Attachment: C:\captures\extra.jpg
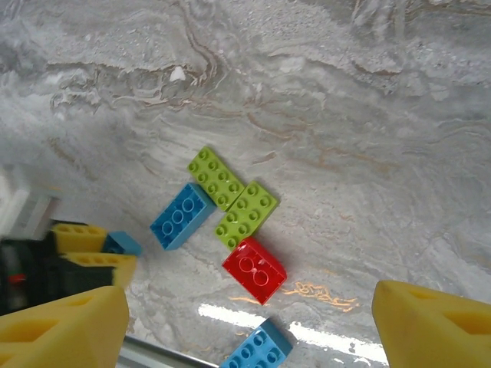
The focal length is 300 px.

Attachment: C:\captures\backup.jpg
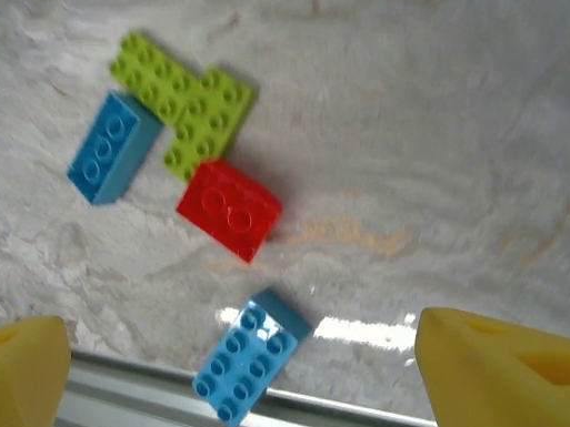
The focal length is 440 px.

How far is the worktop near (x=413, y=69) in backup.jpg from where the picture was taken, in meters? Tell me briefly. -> Roughly 0.19 metres.
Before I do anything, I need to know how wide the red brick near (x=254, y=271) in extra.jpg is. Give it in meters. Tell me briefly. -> Just about 0.05 metres.
